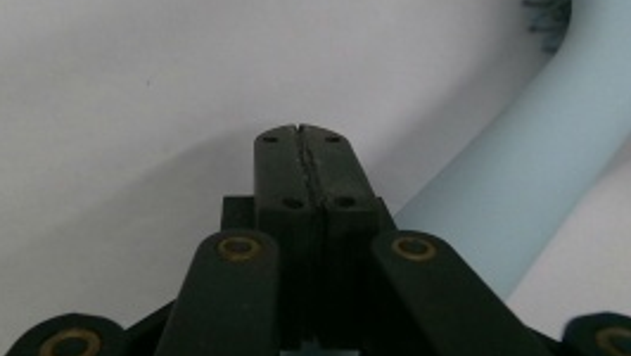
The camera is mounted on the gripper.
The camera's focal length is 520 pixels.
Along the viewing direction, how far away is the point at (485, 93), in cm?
12.9

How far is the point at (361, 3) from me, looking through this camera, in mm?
127

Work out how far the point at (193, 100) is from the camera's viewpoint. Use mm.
116

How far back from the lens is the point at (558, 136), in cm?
10.9

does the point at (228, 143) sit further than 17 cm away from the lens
no

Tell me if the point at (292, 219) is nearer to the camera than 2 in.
no

